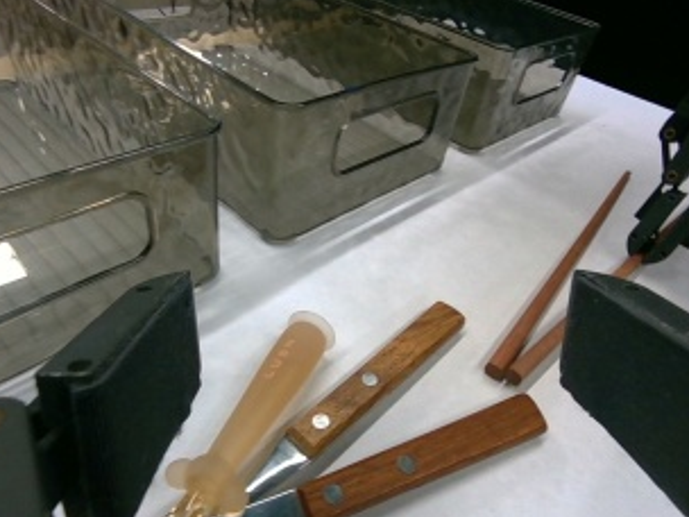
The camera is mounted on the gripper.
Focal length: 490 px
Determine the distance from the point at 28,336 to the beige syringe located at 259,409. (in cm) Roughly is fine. 8 cm
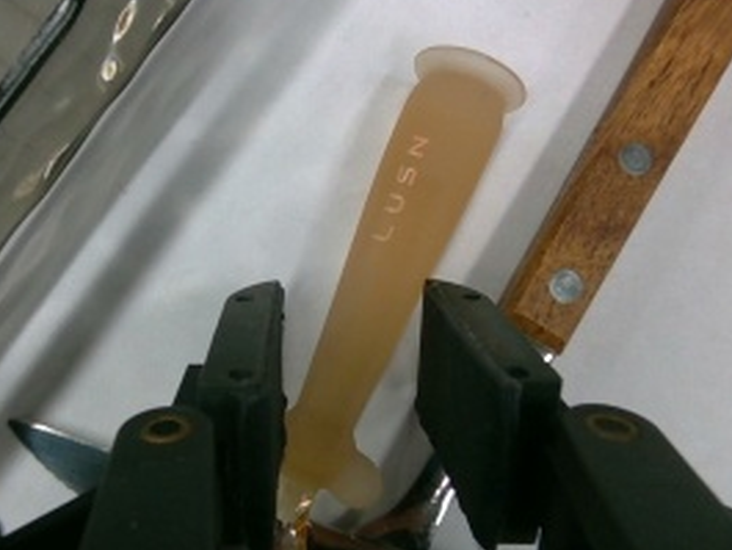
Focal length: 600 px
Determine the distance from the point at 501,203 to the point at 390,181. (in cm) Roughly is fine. 3 cm
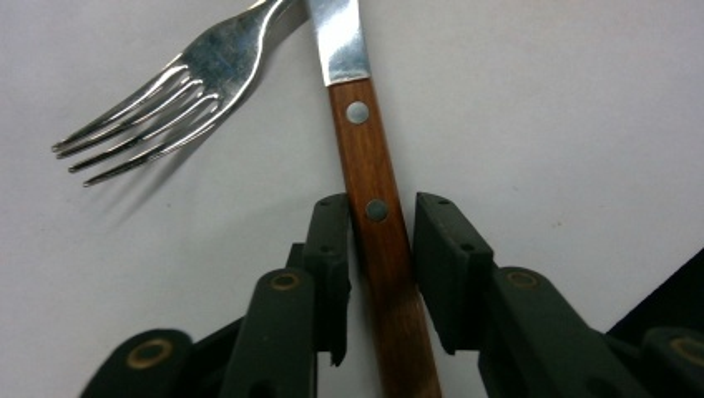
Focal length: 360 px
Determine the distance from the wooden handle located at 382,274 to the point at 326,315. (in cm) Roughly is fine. 2 cm
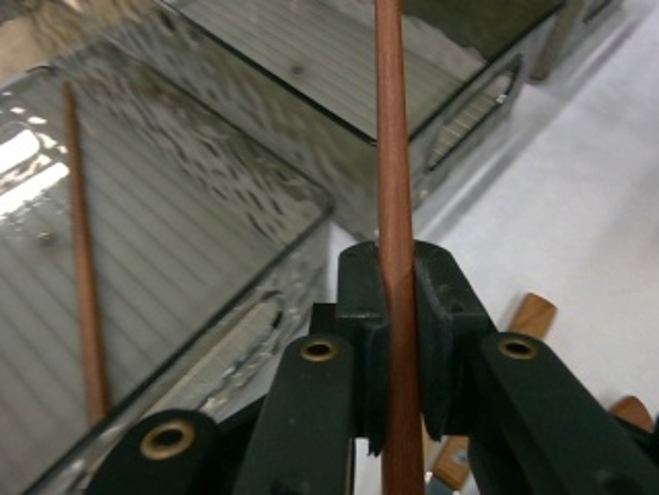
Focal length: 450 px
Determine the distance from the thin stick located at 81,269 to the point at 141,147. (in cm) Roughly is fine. 8 cm
